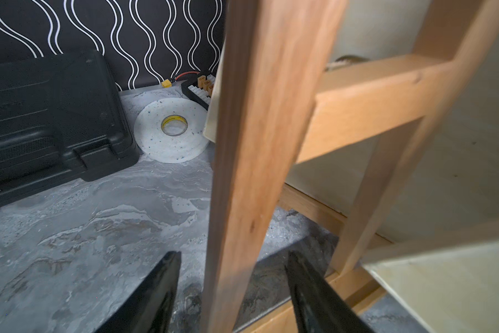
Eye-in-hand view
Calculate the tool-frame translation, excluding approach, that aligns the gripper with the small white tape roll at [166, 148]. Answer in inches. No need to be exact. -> left: 4 inches and down: 1 inch
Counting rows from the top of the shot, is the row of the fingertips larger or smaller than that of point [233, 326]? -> smaller
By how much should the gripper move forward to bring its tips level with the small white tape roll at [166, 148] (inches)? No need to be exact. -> 8 inches
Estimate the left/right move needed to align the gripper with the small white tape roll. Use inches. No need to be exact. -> left: 4 inches
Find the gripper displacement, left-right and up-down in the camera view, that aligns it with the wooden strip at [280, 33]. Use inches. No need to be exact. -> right: 0 inches and up: 4 inches
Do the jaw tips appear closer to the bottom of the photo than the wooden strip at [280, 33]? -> yes
